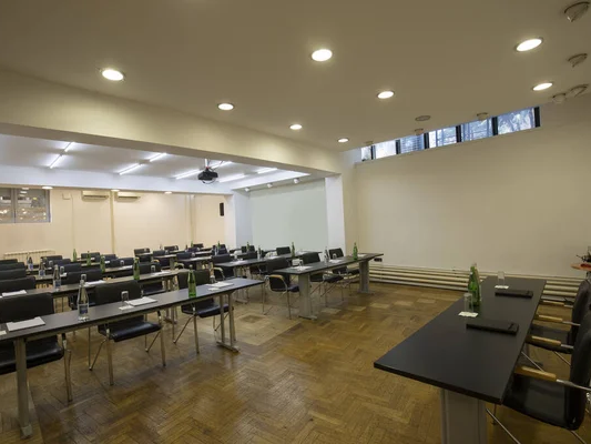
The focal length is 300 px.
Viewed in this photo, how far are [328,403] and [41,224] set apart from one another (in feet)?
35.2

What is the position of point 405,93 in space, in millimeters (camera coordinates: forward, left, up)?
(3780, -1347, 1581)

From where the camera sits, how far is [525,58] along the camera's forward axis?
10.1 feet

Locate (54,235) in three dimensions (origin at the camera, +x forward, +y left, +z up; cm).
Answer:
(940, 783, -45)

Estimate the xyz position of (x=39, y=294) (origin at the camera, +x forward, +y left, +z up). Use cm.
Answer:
(282, 250, -71)

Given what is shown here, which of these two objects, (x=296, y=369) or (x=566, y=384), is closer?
(x=566, y=384)

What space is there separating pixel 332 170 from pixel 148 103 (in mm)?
4059

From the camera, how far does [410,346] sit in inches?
69.5

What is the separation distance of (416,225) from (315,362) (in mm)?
4368

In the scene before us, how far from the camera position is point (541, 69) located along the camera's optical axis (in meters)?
3.36

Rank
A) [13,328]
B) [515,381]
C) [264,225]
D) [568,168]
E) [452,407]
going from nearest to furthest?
[452,407] → [515,381] → [13,328] → [568,168] → [264,225]

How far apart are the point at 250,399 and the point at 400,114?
13.7ft

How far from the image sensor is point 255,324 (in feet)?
15.2

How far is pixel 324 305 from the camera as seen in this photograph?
5547mm

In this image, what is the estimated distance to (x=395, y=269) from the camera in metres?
6.89

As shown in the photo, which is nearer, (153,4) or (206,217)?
(153,4)

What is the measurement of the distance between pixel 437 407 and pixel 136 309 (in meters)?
2.74

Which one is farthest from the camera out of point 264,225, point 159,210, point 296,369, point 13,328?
point 159,210

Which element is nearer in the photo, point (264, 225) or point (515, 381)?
point (515, 381)

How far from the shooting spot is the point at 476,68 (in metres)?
3.23

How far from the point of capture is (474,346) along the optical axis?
174 cm

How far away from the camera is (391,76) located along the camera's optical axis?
3284 millimetres

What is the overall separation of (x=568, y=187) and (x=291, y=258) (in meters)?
4.81
